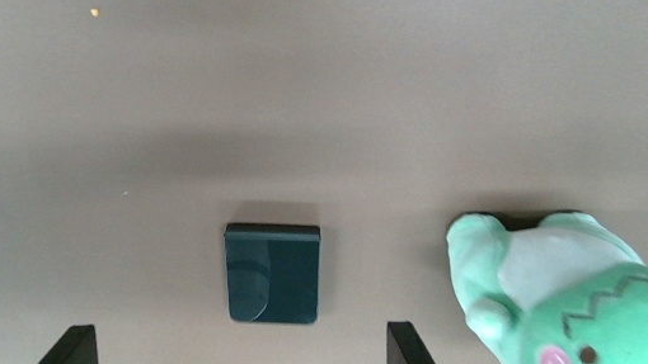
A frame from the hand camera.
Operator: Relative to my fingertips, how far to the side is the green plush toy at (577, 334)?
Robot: Right 5.8 inches
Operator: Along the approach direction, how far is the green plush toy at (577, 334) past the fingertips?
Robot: Around 2.0 inches
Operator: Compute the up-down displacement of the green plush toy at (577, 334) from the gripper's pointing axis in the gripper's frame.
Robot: Down 1.1 inches
